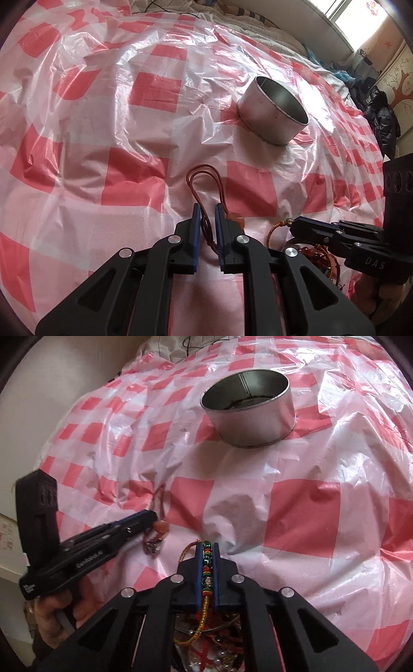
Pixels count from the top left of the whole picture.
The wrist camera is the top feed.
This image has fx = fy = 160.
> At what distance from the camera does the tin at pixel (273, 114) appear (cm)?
Along the camera's viewing axis, the tin at pixel (273, 114) is 16.3 cm out.
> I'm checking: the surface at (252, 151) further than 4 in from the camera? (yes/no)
Yes
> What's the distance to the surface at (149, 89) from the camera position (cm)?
The surface at (149, 89) has a depth from the camera of 15.7 cm.
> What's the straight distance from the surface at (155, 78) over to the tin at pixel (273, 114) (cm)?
The straight-line distance between the surface at (155, 78) and the tin at pixel (273, 114) is 14.8 cm.
